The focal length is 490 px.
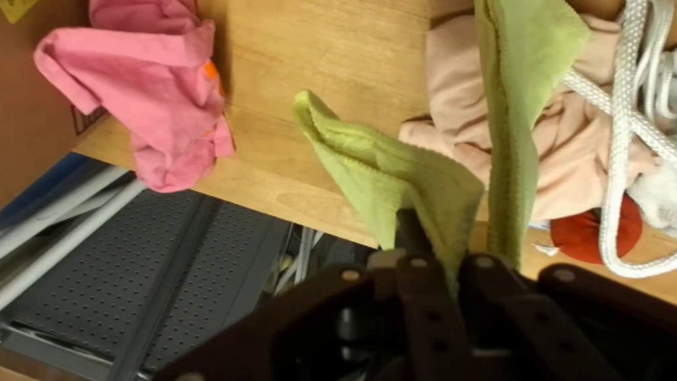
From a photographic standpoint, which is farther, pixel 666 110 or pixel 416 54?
pixel 416 54

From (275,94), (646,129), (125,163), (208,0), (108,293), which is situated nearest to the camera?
(646,129)

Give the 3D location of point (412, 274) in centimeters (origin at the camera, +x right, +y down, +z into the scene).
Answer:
(1.9, 2.1, 12.3)

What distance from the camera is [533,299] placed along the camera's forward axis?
0.105 m

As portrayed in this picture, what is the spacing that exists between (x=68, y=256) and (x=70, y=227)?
0.081 m

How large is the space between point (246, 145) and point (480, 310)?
49.9 centimetres

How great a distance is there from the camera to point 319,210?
0.622 metres

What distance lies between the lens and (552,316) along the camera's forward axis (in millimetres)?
99

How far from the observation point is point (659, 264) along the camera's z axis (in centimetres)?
46.4

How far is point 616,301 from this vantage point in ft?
0.366

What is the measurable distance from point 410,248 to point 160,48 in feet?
1.211

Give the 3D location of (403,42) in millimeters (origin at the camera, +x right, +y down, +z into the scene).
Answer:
(62, -142, 463)

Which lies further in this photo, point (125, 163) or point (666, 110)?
point (125, 163)

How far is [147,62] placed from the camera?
45.7cm

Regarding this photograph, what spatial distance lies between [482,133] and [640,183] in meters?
0.147

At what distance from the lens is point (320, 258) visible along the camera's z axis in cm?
187.6

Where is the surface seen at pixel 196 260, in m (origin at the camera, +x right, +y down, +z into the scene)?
(-0.368, 0.181, 1.270)

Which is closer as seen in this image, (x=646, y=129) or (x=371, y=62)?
(x=646, y=129)

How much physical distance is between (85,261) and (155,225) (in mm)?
181

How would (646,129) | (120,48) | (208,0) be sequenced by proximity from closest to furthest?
1. (646,129)
2. (120,48)
3. (208,0)

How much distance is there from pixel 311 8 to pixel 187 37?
121mm

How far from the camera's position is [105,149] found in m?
0.645

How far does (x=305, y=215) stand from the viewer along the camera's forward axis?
63.3 centimetres
